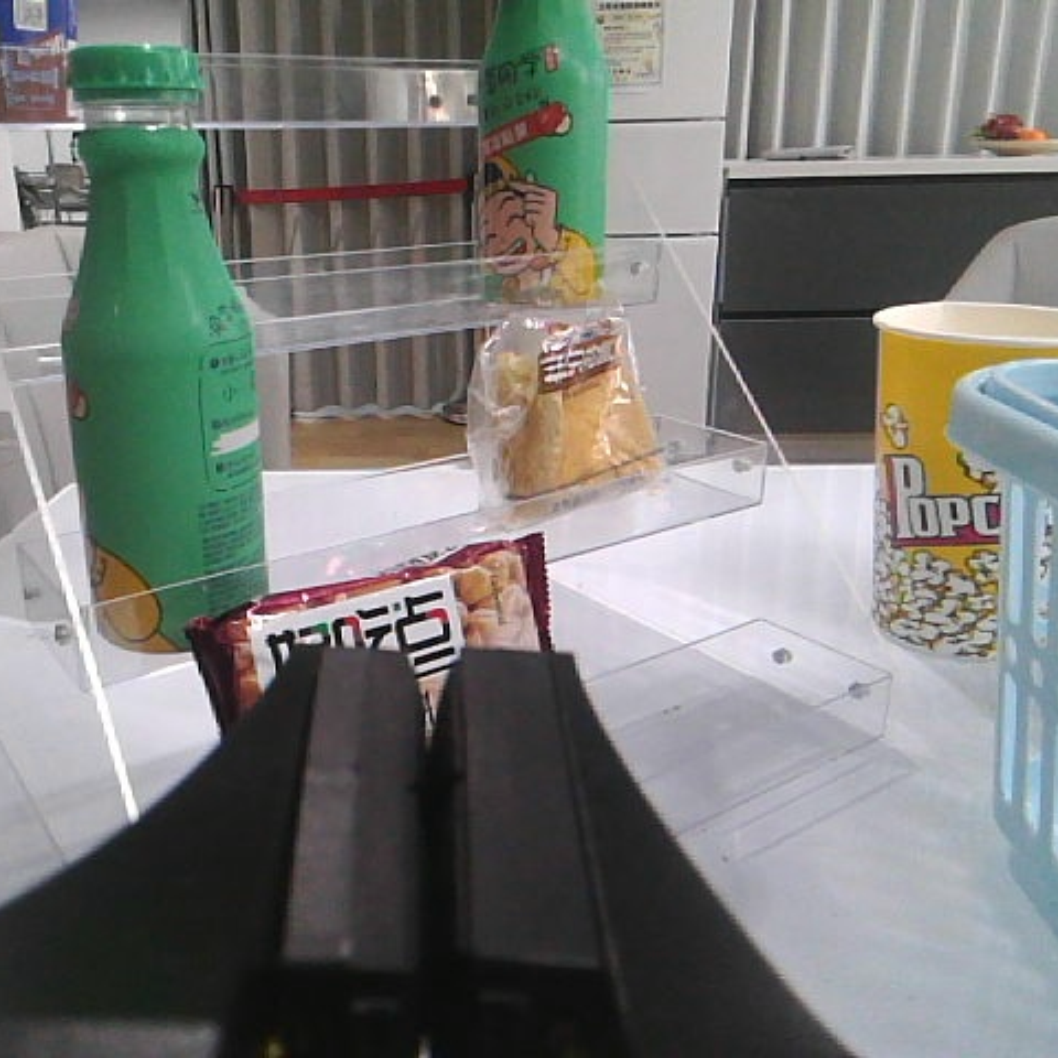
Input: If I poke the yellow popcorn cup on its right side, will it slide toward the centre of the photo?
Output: Yes.
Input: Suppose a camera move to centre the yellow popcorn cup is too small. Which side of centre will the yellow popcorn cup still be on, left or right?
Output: Right.
